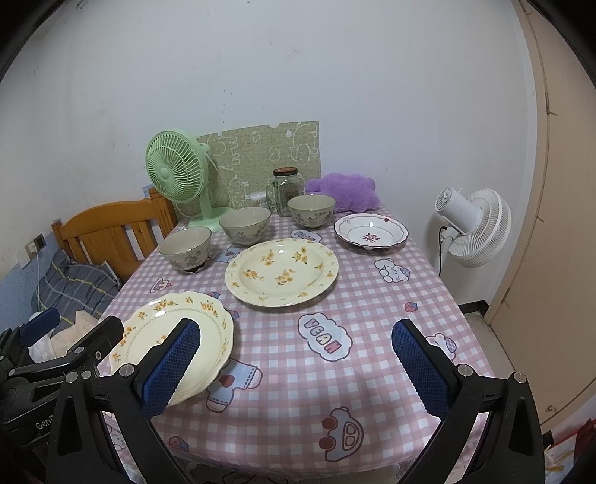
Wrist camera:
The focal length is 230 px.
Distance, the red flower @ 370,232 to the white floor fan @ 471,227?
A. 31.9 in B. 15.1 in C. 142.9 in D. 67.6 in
B
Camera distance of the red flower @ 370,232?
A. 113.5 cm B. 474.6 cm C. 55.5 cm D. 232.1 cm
C
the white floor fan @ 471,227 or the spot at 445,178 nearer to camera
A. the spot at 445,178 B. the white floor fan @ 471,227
B
